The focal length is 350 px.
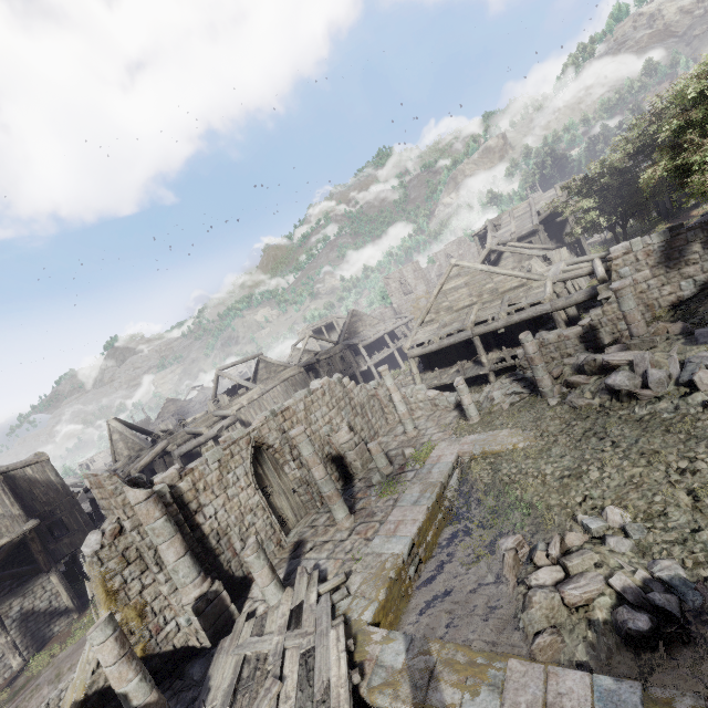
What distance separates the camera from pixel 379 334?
131 feet

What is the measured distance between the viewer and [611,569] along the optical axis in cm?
693

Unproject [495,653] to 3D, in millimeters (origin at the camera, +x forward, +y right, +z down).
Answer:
(6258, 2493, 5290)

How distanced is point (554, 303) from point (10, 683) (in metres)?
30.4

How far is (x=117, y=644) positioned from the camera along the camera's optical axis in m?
7.17

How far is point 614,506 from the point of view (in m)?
8.27

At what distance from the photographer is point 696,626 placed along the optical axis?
5840 millimetres

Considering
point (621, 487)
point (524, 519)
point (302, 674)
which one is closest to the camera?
point (302, 674)

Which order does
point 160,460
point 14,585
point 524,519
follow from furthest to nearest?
point 160,460
point 14,585
point 524,519

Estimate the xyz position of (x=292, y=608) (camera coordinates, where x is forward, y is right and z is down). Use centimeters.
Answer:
(942, -163, 679)

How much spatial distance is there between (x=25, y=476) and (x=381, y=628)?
21.1m

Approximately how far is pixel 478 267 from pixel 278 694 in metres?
20.5

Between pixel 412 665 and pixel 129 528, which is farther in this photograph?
pixel 129 528

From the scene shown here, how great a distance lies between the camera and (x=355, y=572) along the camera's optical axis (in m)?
9.79

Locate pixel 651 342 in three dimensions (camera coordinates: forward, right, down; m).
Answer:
(11.82, 9.92, -0.39)

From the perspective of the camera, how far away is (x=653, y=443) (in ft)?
30.6

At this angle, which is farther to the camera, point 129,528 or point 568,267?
point 568,267

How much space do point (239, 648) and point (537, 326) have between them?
22042 mm

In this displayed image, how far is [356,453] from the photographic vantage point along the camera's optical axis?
17094 millimetres

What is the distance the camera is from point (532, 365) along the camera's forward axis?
1440 centimetres

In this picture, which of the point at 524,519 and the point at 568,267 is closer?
the point at 524,519

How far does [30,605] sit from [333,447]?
16.7 meters

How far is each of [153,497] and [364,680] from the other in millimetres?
7237
